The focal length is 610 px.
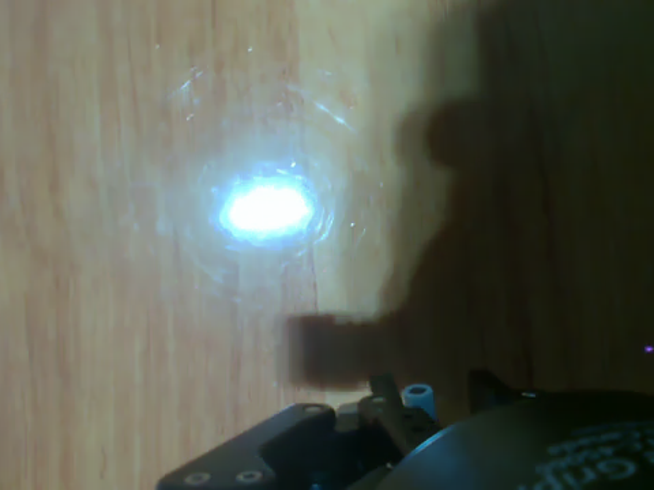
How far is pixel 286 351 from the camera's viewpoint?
0.787 feet

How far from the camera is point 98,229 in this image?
233mm

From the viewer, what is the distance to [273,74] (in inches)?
9.02

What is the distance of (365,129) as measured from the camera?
0.232m

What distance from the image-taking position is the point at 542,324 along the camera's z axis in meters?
0.241

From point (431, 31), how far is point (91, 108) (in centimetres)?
12.9

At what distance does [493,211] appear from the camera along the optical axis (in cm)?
23.6

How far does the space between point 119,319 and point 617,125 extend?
203mm

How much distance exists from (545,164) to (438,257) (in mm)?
54

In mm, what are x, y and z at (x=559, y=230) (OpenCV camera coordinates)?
(89, -5, 237)

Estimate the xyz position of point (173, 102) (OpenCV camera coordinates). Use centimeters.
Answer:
(-5.7, -5.3, 22.9)

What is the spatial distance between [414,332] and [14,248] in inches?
6.14

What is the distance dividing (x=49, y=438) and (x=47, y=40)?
0.497 ft

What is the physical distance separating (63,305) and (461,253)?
0.154m

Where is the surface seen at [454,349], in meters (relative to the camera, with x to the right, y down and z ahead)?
(0.050, 0.041, 0.241)

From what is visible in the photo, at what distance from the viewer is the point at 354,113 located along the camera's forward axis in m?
0.231

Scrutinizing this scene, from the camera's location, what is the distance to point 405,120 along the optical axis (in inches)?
9.13

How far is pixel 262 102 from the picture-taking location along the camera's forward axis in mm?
230
